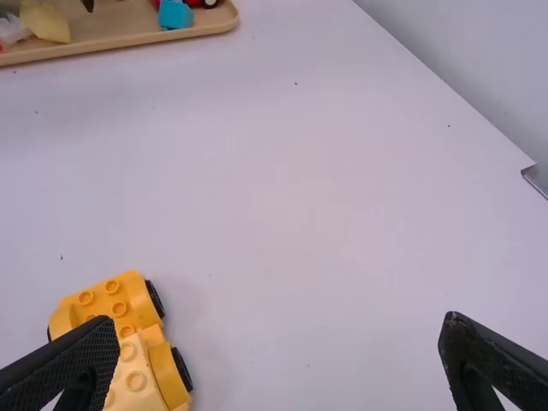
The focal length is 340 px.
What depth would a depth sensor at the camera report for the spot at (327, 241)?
26.9 cm
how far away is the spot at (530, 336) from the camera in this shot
23.9 cm
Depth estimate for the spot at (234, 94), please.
36.0 cm
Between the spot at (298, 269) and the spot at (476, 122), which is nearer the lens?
the spot at (298, 269)
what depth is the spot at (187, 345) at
21.6 cm
